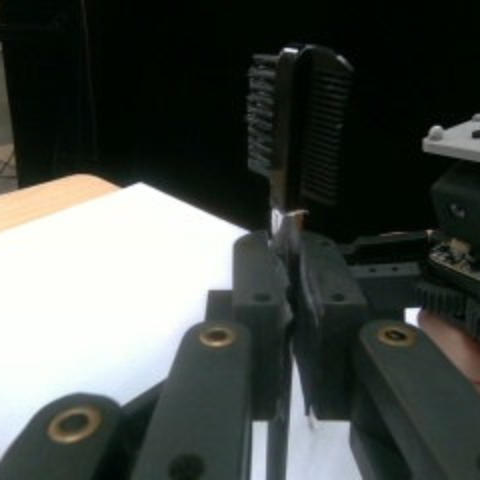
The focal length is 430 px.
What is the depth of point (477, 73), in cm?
83.9
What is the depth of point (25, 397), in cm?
26.8
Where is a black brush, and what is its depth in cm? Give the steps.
Pixel: (307, 175)
Edges: (287, 211), (303, 44)
Size in the image = √((303 - 287)² + (211 - 44)²) = 168 px
Real size ≈ 3.4 cm
Depth = focal length · real size / size in the image = 430 · 3.4 / 168 = 8.7 cm
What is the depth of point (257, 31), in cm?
102.9
